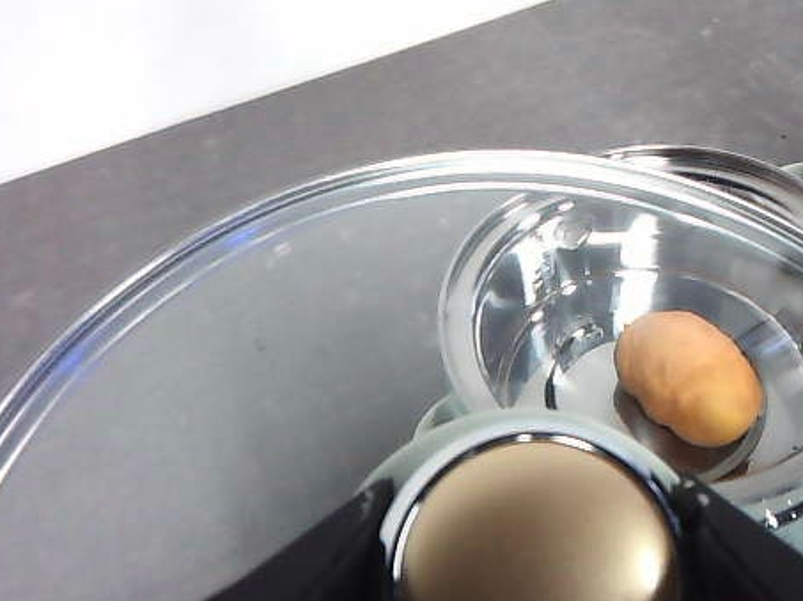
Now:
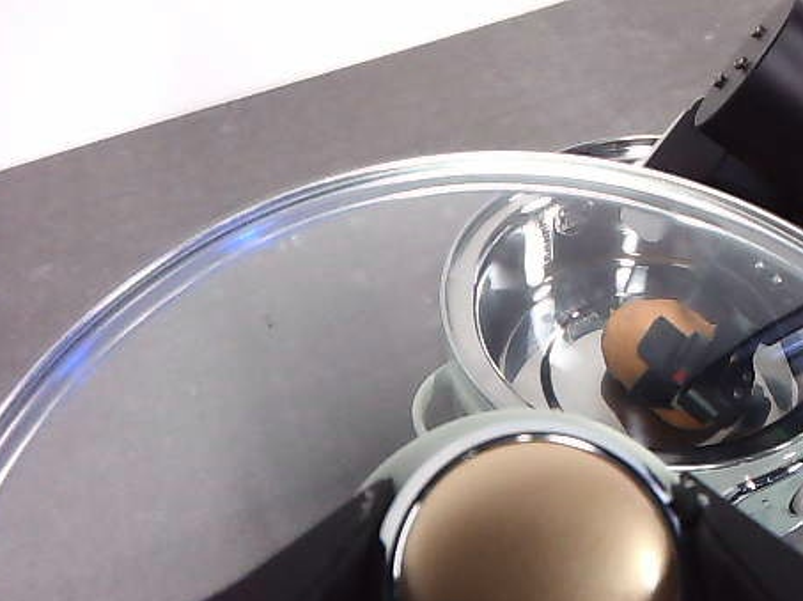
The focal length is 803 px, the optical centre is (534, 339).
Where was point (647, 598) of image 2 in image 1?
moved
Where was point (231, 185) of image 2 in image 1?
[217, 201]
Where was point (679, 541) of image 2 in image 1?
on the gripper
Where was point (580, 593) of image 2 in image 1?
moved
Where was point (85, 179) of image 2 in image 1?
[66, 199]
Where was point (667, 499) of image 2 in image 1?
on the gripper
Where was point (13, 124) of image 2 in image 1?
out of view
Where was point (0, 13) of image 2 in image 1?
out of view
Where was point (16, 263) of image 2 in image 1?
out of view
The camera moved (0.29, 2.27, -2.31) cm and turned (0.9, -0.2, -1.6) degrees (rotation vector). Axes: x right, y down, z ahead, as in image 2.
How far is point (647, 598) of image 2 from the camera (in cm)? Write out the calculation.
Match in image 1: it moved, so can't triangulate
Estimated depth ≈ 10.4 cm
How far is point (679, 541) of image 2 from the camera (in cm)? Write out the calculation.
Match in image 1: it moves with the camera, so can't triangulate
Estimated depth ≈ 11.2 cm
